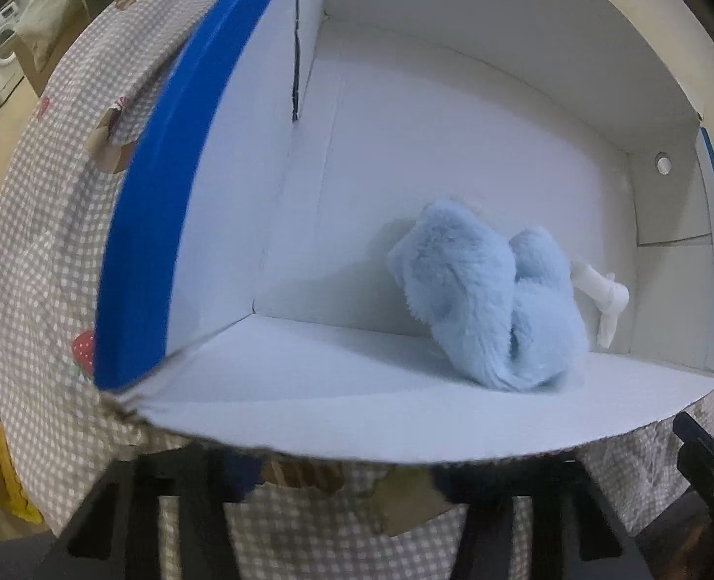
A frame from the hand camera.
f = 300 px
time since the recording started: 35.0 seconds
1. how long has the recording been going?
it's been going for 35.0 seconds.
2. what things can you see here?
a white box with a blue edge, a fluffy light blue bundle, a small white plastic-looking piece, a checked cloth and dark gripper jaws.
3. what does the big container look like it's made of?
it looks like it's made of cardboard.
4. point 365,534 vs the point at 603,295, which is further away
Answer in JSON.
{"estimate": "point at 603,295"}
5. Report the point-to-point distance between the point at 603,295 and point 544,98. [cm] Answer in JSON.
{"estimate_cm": 17.3}
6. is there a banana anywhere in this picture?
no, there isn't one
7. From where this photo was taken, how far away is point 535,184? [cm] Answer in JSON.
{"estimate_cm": 17.6}
